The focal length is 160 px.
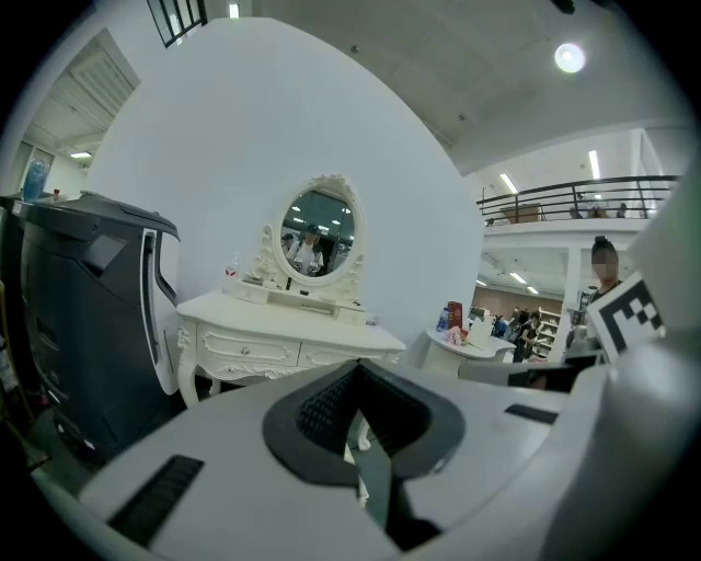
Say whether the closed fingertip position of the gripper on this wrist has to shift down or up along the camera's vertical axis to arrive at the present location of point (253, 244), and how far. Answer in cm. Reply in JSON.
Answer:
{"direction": "up", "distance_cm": 25.0}

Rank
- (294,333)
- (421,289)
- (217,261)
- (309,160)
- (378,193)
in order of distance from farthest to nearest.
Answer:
(421,289)
(378,193)
(309,160)
(217,261)
(294,333)

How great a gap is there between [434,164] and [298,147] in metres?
1.18

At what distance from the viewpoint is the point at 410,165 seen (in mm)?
1152

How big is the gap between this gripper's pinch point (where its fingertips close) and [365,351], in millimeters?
622

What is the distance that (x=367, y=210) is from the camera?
1055mm

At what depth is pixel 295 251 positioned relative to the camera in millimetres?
961

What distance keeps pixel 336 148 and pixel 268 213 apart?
2.059ft

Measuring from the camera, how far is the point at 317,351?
2.065ft

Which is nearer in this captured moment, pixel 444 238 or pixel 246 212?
pixel 246 212

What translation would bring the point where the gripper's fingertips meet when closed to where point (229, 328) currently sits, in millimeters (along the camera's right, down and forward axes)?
(-434, 113, 373)

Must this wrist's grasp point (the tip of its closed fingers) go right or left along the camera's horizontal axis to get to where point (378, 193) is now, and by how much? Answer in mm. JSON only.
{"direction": "right", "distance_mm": 171}

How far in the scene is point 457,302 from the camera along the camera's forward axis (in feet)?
4.64

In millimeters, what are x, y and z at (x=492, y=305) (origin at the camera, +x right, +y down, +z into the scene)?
(5286, 953, 5158)

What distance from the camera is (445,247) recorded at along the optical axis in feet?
4.39

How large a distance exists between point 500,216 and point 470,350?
14.296 ft

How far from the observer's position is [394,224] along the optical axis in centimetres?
113.6

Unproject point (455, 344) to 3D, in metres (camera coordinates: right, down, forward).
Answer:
(0.686, 0.434, 0.969)

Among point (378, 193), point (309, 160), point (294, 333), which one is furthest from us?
point (378, 193)

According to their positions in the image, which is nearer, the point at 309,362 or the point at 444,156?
the point at 309,362

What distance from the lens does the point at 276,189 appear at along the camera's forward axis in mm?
840

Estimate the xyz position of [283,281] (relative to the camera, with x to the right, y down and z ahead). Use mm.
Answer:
(-395, 6, 897)

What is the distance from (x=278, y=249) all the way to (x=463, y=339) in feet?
4.34

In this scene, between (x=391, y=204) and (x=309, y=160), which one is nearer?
(x=309, y=160)

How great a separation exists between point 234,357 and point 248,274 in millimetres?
482

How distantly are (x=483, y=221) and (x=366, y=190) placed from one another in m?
1.55

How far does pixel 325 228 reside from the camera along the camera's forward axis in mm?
1027
